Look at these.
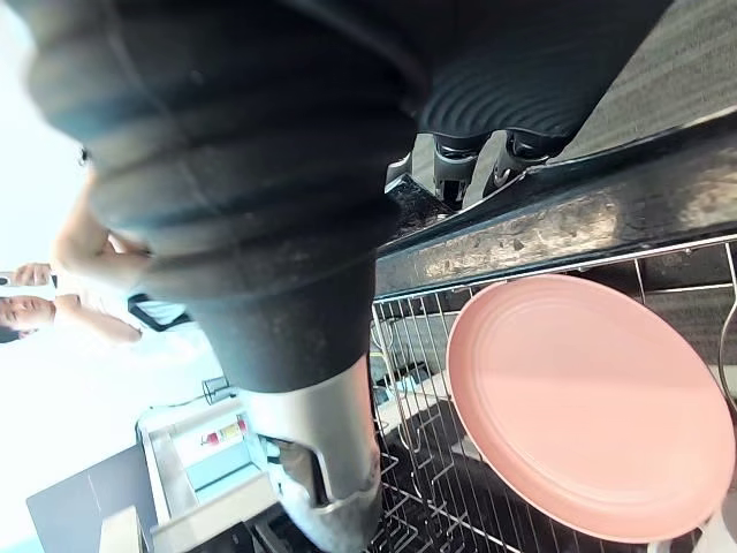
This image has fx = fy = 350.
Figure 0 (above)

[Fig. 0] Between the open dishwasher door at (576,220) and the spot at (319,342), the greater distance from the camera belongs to the open dishwasher door at (576,220).
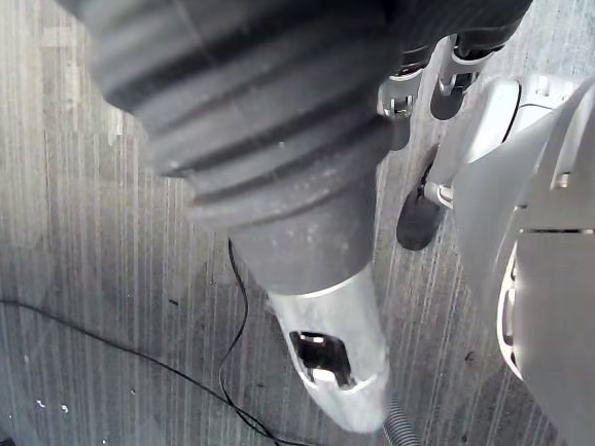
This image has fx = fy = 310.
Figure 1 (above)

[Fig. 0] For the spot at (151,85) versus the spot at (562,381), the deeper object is the spot at (562,381).
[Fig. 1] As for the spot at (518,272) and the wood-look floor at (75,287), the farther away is the wood-look floor at (75,287).
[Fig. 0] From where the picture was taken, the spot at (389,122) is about 100 millimetres away.
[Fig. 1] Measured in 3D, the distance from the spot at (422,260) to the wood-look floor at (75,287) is 873 millimetres.
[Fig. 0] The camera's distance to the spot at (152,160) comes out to 82 millimetres.
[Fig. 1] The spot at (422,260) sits 602 millimetres from the camera.
